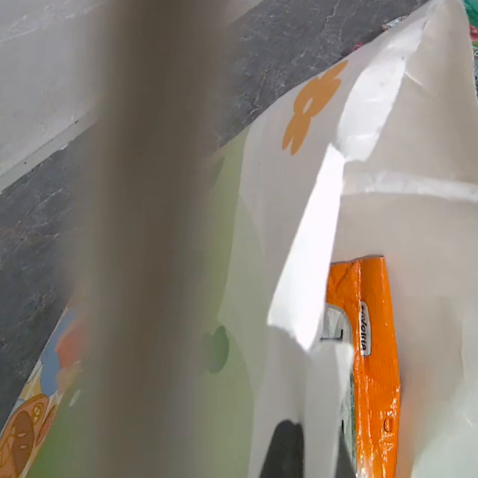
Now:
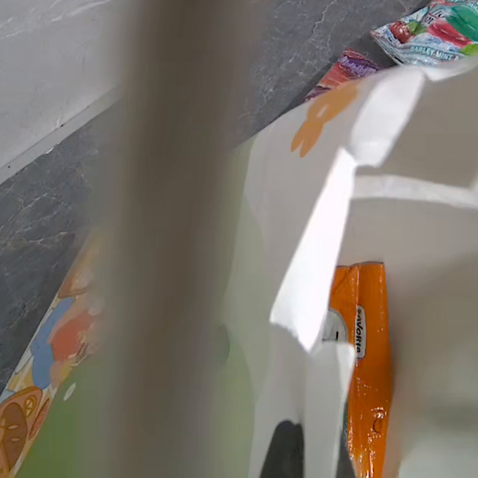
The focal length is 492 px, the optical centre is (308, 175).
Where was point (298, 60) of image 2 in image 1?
[309, 55]
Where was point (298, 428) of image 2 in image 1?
on the gripper
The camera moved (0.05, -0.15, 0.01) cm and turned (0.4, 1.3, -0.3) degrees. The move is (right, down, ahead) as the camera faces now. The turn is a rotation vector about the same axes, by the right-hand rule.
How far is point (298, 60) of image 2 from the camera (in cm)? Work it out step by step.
Same point in image 1: (309, 55)
Lens distortion: small, but non-square pixels can throw off triangulation
Depth by eye ≈ 50.5 cm
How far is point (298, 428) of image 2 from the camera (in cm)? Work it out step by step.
Same point in image 1: it moves with the camera, so can't triangulate
Depth by eye ≈ 8.9 cm
